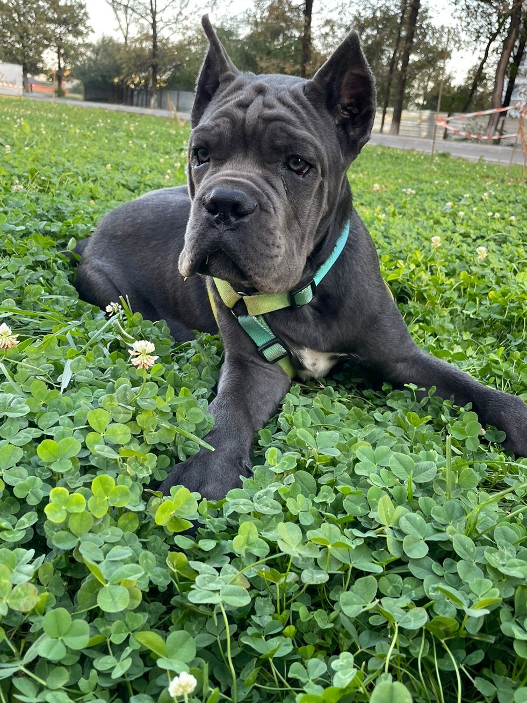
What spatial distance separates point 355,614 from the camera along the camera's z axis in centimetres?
143

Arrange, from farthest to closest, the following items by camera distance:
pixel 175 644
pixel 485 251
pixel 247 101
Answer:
1. pixel 485 251
2. pixel 247 101
3. pixel 175 644

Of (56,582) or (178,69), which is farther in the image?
(178,69)

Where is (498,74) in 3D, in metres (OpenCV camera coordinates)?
(10.94, -12.86, 28.29)

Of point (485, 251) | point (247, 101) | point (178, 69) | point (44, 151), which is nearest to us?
point (247, 101)

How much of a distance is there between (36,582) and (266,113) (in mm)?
2183

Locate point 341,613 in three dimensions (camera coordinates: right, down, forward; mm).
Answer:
(188, 626, 1480)

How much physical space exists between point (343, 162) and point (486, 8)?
32.0 meters

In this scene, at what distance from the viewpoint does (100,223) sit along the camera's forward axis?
4.36 m

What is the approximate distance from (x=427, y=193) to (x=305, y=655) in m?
8.69

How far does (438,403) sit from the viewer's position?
2.83m

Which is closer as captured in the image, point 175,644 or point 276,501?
point 175,644

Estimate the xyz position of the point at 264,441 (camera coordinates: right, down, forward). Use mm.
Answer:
(2, 350, 2398)

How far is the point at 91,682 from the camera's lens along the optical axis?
1.28 m

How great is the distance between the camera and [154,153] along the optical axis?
11.1 meters

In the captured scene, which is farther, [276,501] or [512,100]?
[512,100]

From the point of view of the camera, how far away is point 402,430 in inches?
96.8

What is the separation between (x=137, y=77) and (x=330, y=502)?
58.4m

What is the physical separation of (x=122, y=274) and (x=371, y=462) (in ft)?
8.29

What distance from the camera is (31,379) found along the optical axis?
7.28 feet

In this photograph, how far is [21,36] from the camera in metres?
67.4

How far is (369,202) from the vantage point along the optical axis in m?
7.77

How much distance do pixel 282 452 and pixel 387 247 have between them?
10.6 feet
